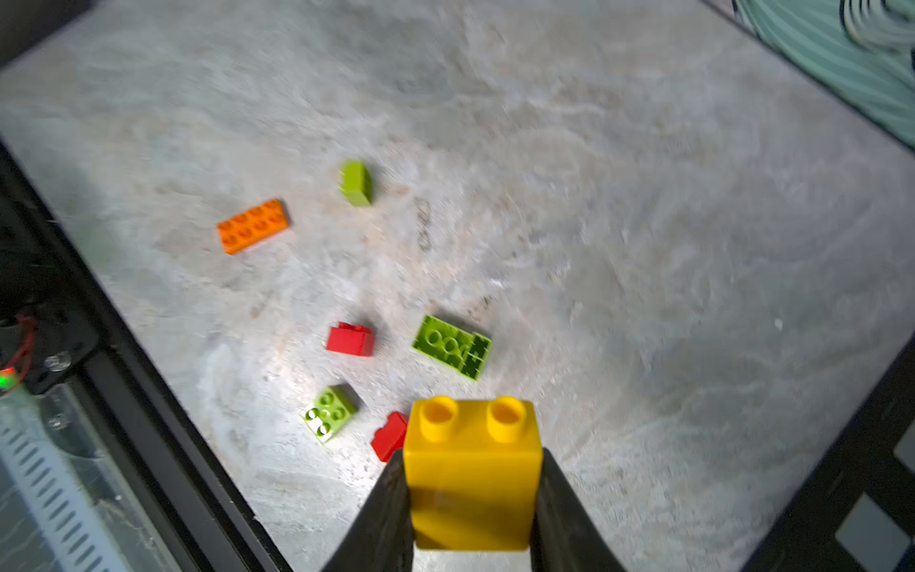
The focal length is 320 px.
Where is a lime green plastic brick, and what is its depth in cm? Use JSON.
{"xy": [459, 348], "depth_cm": 29.6}
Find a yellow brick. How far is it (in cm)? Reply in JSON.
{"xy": [472, 445], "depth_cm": 8.6}
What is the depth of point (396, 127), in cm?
35.4
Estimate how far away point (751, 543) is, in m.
0.267
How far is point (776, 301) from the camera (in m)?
0.316
